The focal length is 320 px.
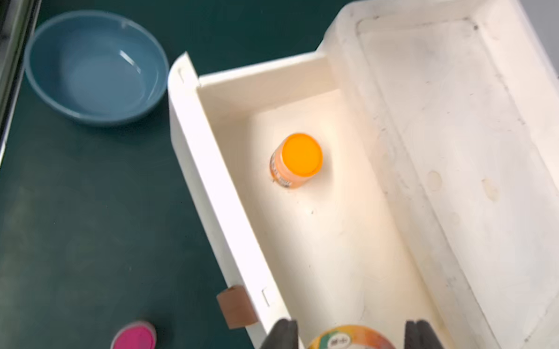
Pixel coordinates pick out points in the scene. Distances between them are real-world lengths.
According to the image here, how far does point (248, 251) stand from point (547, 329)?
241 millimetres

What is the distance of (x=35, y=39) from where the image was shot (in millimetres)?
369

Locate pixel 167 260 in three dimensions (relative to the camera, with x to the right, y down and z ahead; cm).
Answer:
(-11.8, 8.8, 38.3)

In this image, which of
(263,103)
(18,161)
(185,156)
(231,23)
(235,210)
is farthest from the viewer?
(231,23)

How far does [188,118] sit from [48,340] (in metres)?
0.27

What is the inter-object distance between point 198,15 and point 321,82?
315mm

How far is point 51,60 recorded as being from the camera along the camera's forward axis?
385 mm

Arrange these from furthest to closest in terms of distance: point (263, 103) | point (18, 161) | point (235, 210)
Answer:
point (18, 161) → point (263, 103) → point (235, 210)

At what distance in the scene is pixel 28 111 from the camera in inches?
15.14

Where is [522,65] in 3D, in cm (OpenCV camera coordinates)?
(23.1, -9.7, 26.0)

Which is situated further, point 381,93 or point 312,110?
point 312,110

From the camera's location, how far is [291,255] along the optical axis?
0.835 ft

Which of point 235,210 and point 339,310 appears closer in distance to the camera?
point 235,210

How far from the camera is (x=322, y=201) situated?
0.27 meters

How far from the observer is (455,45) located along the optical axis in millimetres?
262

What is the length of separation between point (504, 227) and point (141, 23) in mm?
486

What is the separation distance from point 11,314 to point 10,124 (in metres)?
0.17

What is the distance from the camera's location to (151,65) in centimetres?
41.1

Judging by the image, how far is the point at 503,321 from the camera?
21.4 centimetres

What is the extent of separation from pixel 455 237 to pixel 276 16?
18.05 inches

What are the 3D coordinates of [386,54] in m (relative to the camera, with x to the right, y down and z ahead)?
(0.085, -0.089, 0.235)

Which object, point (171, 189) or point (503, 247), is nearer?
point (503, 247)

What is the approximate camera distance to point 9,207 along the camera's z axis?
356 millimetres
